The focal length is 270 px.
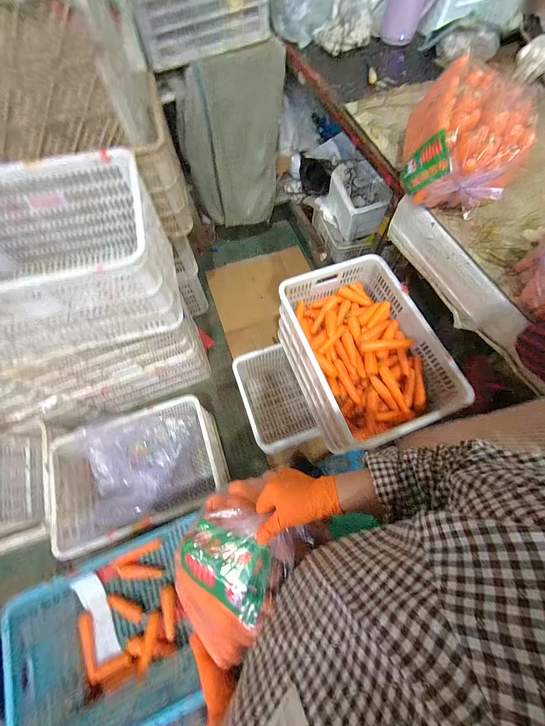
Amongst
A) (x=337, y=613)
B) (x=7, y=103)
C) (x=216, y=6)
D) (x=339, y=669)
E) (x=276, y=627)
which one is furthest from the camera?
(x=216, y=6)

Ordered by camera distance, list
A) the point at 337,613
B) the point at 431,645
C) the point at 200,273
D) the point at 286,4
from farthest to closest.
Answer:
the point at 200,273, the point at 286,4, the point at 337,613, the point at 431,645

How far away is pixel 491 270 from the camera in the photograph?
0.701 metres

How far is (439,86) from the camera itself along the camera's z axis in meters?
0.703

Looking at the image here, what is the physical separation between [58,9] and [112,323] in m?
0.637

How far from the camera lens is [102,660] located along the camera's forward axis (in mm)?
937

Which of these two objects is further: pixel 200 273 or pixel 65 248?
pixel 200 273

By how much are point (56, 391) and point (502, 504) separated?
1.283 metres

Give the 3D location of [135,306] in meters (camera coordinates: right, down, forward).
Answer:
(-0.388, -0.161, 0.758)

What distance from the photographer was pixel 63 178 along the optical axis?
781 millimetres

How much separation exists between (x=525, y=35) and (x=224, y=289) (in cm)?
160.5

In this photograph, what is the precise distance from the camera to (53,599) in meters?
0.886

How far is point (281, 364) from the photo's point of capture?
1.468 m

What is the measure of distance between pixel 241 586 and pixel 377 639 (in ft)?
0.901

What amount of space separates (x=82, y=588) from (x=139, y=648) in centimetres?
29.0

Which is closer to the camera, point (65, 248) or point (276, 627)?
point (276, 627)

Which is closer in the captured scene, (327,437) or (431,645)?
(431,645)

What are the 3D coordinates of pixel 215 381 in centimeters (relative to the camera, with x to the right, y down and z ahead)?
(-30.4, 9.9, 142.3)

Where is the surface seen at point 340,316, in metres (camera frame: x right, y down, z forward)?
(0.262, -0.179, 1.032)

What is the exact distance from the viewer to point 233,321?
160.1 cm

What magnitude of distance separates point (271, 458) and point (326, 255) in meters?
1.115

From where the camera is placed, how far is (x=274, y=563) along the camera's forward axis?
0.399m

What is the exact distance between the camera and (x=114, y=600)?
38.84 inches
